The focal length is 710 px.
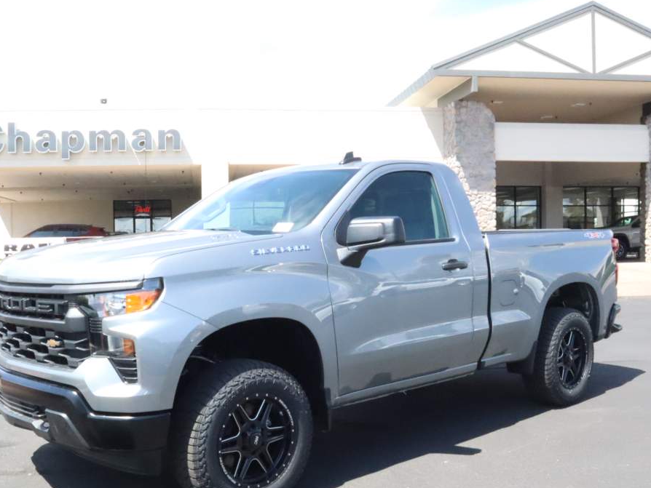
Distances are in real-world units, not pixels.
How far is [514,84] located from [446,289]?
68.5 ft

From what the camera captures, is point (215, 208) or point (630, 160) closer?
point (215, 208)

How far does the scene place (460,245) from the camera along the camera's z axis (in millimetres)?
5207

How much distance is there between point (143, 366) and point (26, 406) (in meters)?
0.88

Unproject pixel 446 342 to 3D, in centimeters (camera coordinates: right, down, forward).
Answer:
(83, 68, 497)

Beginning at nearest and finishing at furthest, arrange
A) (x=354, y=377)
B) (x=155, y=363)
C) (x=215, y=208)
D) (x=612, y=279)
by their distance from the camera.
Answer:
(x=155, y=363) < (x=354, y=377) < (x=215, y=208) < (x=612, y=279)

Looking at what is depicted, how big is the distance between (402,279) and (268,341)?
992mm

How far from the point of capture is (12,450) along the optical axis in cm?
488

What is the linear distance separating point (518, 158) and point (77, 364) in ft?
76.5

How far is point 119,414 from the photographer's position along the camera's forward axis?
11.2 feet

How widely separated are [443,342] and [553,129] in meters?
21.9

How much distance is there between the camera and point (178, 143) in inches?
912

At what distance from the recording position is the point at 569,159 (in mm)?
25405

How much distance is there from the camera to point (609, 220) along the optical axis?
117 ft

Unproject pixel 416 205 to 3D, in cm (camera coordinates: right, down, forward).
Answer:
(65, -27, 517)

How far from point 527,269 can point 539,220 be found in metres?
29.0

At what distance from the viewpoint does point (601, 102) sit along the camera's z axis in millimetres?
27875

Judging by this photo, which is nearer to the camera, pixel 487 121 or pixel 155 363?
pixel 155 363

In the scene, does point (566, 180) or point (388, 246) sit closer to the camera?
point (388, 246)

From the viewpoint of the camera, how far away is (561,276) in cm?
612

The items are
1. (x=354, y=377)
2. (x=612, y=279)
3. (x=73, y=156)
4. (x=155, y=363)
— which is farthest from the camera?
(x=73, y=156)

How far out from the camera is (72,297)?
3613mm

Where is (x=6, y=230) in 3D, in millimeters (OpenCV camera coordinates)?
(-17460, -783, 38102)
